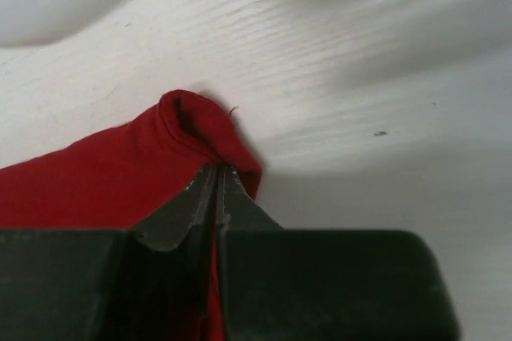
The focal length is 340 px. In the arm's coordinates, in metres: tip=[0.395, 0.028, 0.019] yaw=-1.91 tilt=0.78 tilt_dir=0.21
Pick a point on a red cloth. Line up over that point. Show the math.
Red cloth: pixel (106, 181)
Where the gripper would land: (228, 169)
Gap right in the picture ~ -0.072 m
Gap up in the picture ~ -0.017 m
Picture right, in the arm's axes = (cos(yaw), sin(yaw)) = (cos(-1.91), sin(-1.91)) = (-0.333, -0.943)
Picture up, in the arm's axes = (-sin(yaw), cos(yaw)) = (0.943, -0.333)
Move = gap right * picture right + gap up * picture up = -0.072 * (-0.333, -0.943) + (-0.017) * (0.943, -0.333) = (0.008, 0.074) m
Goal = tip + move = (0.395, 0.028) + (0.008, 0.074) = (0.403, 0.102) m
Length of the move = sqrt(0.008**2 + 0.074**2) = 0.074 m
Lined up already (within 0.02 m)? 0.074 >= 0.02, so no
